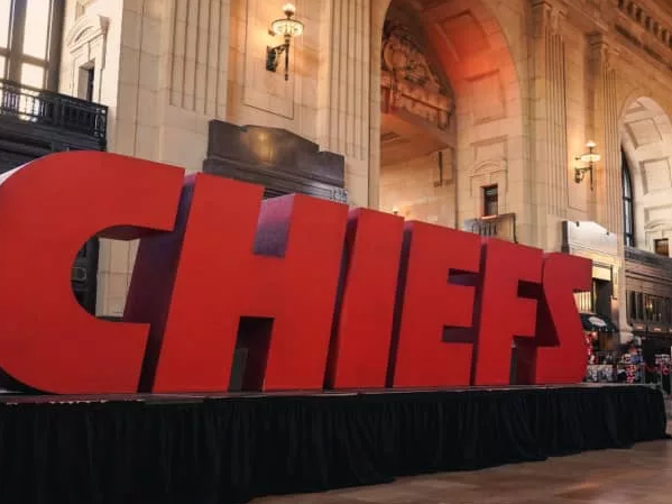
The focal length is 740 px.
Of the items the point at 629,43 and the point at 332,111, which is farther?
the point at 629,43

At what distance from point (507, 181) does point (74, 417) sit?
18683mm

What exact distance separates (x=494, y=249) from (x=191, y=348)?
4.19m

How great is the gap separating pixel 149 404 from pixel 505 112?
62.2ft

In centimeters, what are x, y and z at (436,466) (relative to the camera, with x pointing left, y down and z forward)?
(-101, 215, 729)

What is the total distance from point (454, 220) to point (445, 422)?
687 inches

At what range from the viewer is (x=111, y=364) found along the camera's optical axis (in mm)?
5975

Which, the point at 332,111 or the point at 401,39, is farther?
the point at 401,39

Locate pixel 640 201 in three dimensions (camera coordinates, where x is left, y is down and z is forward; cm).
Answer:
(-1327, -221, 3129)

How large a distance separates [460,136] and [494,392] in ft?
54.9

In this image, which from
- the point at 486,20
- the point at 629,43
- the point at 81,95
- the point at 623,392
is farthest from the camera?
the point at 629,43

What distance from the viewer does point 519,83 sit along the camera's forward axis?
2194cm

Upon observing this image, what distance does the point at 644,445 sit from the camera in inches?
383

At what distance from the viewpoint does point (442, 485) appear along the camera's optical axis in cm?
655

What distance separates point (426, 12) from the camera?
73.6 feet

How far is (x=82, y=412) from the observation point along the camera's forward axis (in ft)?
16.8

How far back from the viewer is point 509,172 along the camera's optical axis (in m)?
22.0

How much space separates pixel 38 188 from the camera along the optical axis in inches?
222

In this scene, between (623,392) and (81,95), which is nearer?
(623,392)

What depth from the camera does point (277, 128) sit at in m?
14.9

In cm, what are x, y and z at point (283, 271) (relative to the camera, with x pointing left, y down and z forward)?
(49, 18, 694)

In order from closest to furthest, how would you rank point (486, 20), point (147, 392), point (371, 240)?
point (147, 392)
point (371, 240)
point (486, 20)

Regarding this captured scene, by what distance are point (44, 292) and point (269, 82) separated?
10352 millimetres
